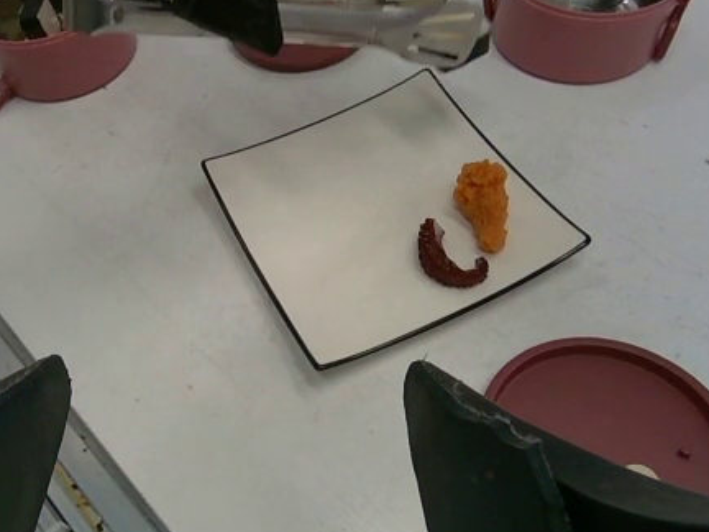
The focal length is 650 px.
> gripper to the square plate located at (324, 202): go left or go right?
right
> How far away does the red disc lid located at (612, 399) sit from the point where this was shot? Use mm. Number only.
399
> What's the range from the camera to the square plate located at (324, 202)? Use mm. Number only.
504
